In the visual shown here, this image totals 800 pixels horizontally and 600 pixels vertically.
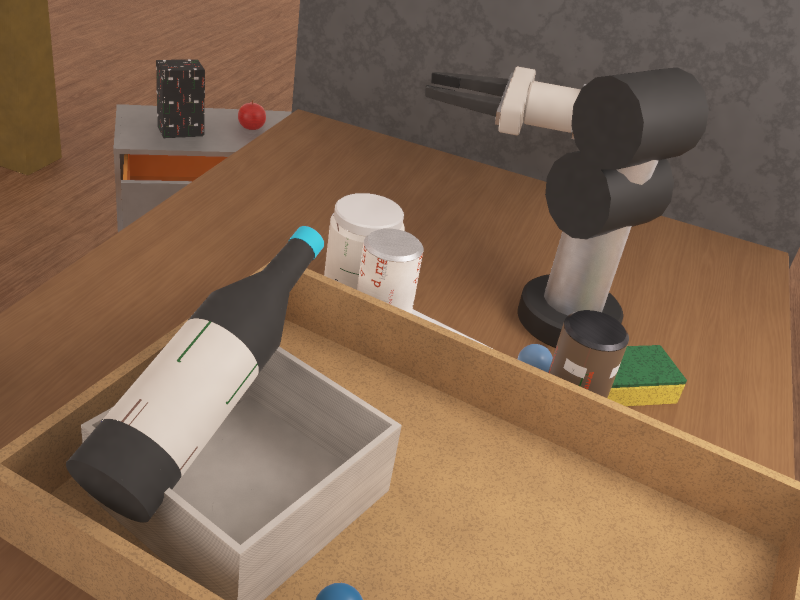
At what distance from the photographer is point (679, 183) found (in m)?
1.318

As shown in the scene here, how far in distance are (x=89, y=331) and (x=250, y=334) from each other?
30.0 centimetres

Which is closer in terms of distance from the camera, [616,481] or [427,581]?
[427,581]

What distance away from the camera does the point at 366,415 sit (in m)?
0.756

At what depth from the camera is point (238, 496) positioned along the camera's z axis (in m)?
0.753

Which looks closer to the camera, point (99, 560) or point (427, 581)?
point (99, 560)

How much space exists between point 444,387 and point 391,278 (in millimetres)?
131

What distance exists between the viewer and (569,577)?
2.413 feet

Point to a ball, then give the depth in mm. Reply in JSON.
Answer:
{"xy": [536, 356], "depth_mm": 935}

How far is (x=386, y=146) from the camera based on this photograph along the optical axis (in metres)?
1.420

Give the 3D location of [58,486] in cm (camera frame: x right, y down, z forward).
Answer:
(-29.7, 16.2, 73.5)

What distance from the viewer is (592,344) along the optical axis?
0.823 metres

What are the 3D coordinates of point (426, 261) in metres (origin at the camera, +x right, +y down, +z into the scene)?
(0.036, -0.052, 1.137)

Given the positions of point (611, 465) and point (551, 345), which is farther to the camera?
point (551, 345)

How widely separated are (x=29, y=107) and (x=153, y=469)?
8.644 ft

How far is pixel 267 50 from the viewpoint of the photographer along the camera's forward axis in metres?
4.408

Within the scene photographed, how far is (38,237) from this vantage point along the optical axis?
2.698 m

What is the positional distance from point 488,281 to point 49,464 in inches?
23.65
